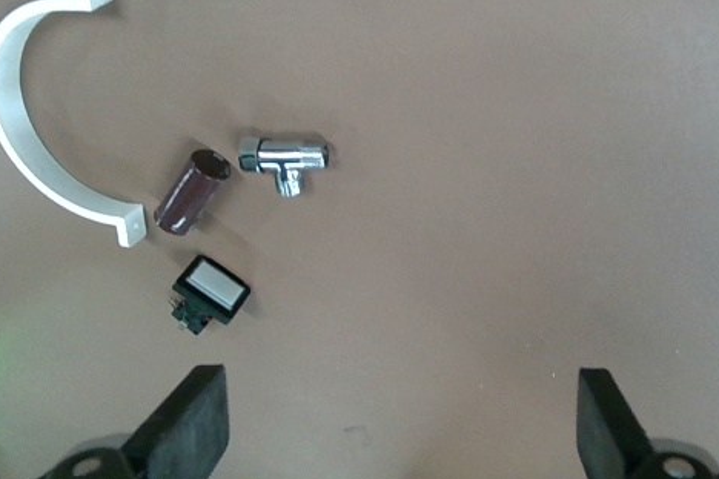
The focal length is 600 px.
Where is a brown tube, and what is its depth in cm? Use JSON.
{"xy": [189, 192], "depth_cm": 40.9}
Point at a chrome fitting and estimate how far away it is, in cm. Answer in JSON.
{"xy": [288, 160], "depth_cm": 39.7}
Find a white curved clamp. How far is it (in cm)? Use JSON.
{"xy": [20, 125], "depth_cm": 42.3}
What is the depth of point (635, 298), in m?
0.44
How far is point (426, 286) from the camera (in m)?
0.45
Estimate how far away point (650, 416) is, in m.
0.48
